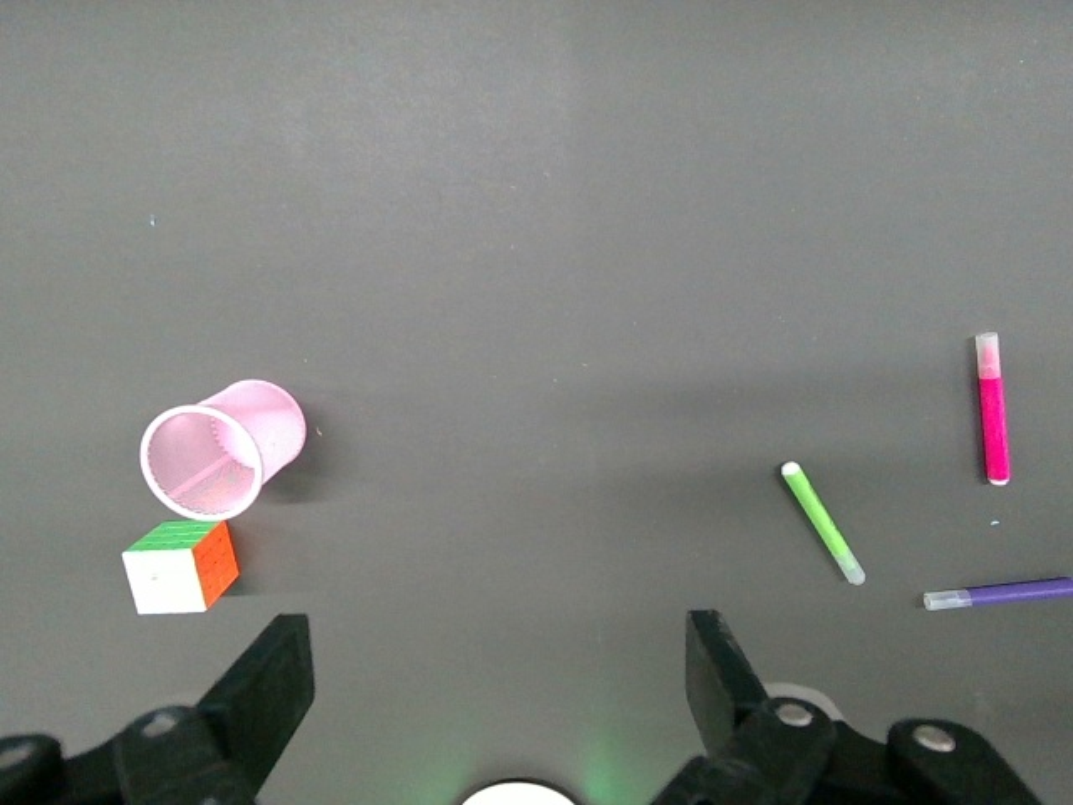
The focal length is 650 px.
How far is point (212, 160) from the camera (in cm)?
50.4
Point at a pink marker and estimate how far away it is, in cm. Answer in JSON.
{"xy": [990, 369], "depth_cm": 51.6}
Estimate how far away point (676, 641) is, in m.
0.61
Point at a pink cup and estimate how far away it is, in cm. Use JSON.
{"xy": [210, 453], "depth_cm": 52.7}
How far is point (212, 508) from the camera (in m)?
0.49
